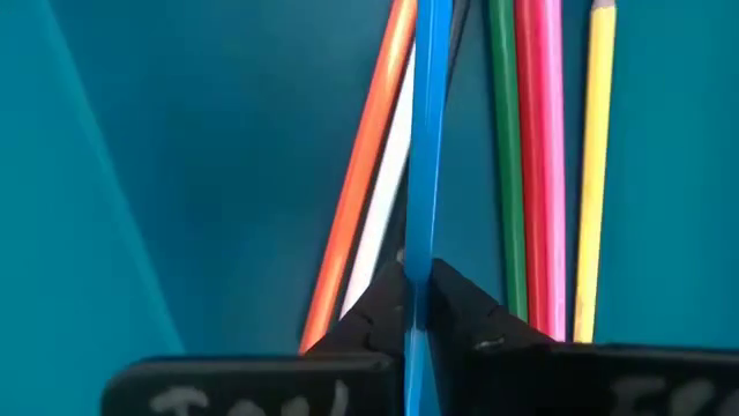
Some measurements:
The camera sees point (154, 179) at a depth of 11.7 cm.
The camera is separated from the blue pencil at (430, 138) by 8.4 cm.
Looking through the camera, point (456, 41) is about 12.0 cm away.
